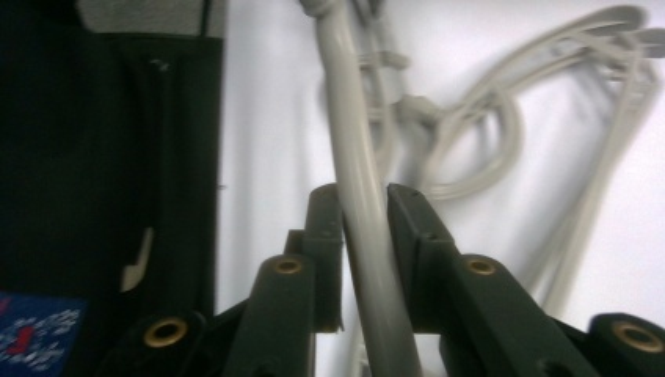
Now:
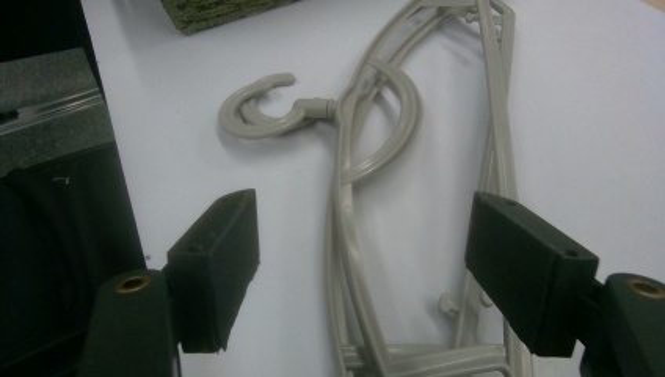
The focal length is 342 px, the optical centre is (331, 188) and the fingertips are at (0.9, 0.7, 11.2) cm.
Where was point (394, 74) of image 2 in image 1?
[509, 103]
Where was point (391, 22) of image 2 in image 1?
[531, 43]
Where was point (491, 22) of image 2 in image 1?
[632, 88]
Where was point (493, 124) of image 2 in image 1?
[584, 194]
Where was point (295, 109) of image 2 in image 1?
[400, 104]
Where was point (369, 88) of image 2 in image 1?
[478, 109]
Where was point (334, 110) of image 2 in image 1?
[438, 121]
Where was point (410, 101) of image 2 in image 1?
[512, 139]
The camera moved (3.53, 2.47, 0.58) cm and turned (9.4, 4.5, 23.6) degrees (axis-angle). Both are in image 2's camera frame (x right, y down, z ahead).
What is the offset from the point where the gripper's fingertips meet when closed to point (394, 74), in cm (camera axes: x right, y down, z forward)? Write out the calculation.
In image 1: (509, 103)
Lens distortion: small
With the camera's turn undone = (509, 103) rotated by (-9.4, -4.5, -23.6) degrees = (437, 107)
Disparity in x = 437 - 394 = 43 px
Pixels from centre = 437 - 331 = 106 px
Depth = (focal length · move right - pixels from centre · move ahead) / disparity = (342 · 3.53 - 106 · 0.58) / 43 = (1207.26 - 61.48) / 43 = 1145.78 / 43 = 26.6 cm
Right of the camera = (x - centre x) · depth / focal length = (394 - 331) · 26.6 / 342 = 4.9 cm
Down from the camera = (y - centre y) · depth / focal length = (74 - 188) · 26.6 / 342 = -8.9 cm
From the fingertips = (right, down, depth) - fingertips = (4.9, -8.9, 26.6) - (0.9, 0.7, 11.2) = (4.0, -9.6, 15.4) cm
Would the fingertips close on that exact spot? no
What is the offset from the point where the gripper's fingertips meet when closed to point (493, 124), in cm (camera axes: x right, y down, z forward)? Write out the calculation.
In image 1: (584, 194)
Lens distortion: small
With the camera's turn undone = (584, 194) rotated by (-9.4, -4.5, -23.6) degrees = (537, 156)
Disparity in x = 537 - 493 = 44 px
Pixels from centre = 537 - 331 = 206 px
Depth = (focal length · move right - pixels from centre · move ahead) / disparity = (342 · 3.53 - 206 · 0.58) / 44 = (1207.26 - 119.48) / 44 = 1087.78 / 44 = 24.7 cm
Right of the camera = (x - centre x) · depth / focal length = (493 - 331) · 24.7 / 342 = 11.7 cm
Down from the camera = (y - centre y) · depth / focal length = (124 - 188) · 24.7 / 342 = -4.6 cm
From the fingertips = (right, down, depth) - fingertips = (11.7, -4.6, 24.7) - (0.9, 0.7, 11.2) = (10.8, -5.3, 13.5) cm
Would the fingertips close on that exact spot? no
